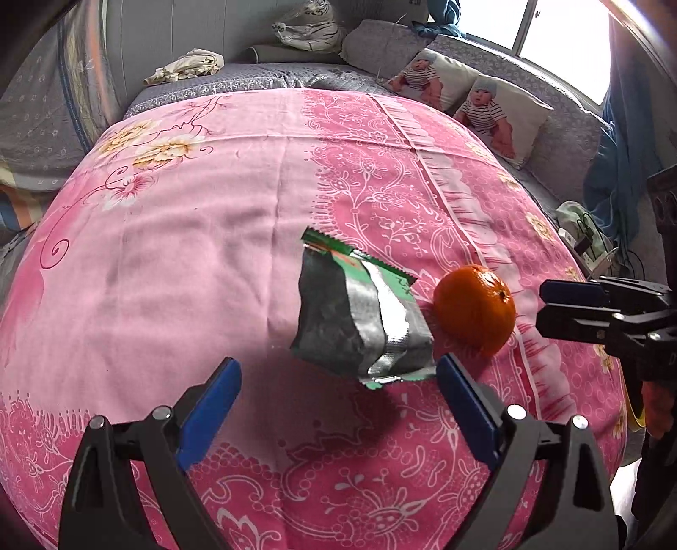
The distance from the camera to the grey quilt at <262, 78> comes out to 36.5 inches.
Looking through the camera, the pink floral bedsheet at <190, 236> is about 6.7 inches away.
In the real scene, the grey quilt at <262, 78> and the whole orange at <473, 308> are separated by 54.4 inches, point to point.
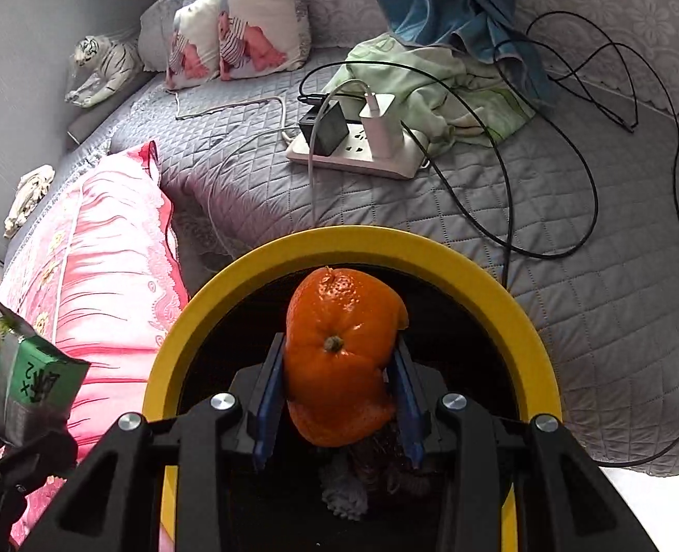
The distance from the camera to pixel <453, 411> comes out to 3.0 inches.
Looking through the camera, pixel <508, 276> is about 10.5 inches away.
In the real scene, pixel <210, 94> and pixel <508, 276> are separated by 38.5 inches, point to point.
